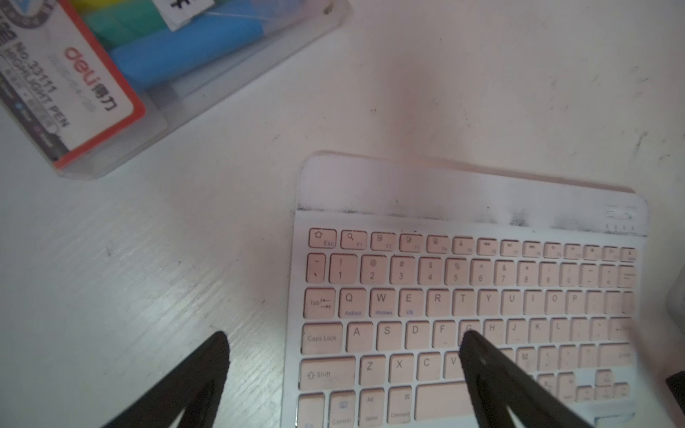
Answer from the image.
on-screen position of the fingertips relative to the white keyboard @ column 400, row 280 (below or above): Below.
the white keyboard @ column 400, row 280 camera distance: 0.138 m.
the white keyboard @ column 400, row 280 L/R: Right.
